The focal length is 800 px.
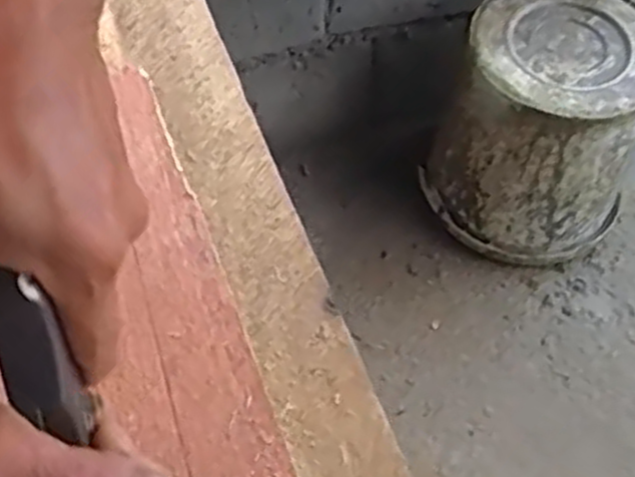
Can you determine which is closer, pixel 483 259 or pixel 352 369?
pixel 352 369

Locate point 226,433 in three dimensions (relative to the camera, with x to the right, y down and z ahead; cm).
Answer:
(-5.4, 11.6, 47.8)

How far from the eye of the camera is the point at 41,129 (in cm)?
24.7

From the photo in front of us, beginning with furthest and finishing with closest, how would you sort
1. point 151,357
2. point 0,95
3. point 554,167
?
point 554,167 → point 151,357 → point 0,95

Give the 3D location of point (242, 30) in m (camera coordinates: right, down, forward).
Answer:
(-0.097, -0.271, 1.050)

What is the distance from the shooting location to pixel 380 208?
48.03 inches

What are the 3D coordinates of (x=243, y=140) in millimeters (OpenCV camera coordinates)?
(-57, -76, 623)

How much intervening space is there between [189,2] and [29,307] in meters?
0.497

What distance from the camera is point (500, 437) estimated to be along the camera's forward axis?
1.037m

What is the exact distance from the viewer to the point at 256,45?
109.7 cm

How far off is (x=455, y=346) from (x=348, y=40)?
0.456 meters

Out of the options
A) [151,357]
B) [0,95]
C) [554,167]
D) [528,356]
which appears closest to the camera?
[0,95]

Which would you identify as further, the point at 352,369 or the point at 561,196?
the point at 561,196

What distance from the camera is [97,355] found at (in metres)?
0.282

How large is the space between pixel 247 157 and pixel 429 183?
626mm

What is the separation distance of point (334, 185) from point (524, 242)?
29.0 cm

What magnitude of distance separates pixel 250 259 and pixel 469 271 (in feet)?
2.228

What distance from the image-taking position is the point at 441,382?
108.9 cm

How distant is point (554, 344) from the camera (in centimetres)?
111.9

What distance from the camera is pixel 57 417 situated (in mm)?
262

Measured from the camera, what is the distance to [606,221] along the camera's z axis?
1.199 metres

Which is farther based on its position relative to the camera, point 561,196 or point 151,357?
point 561,196

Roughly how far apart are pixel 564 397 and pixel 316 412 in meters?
0.676
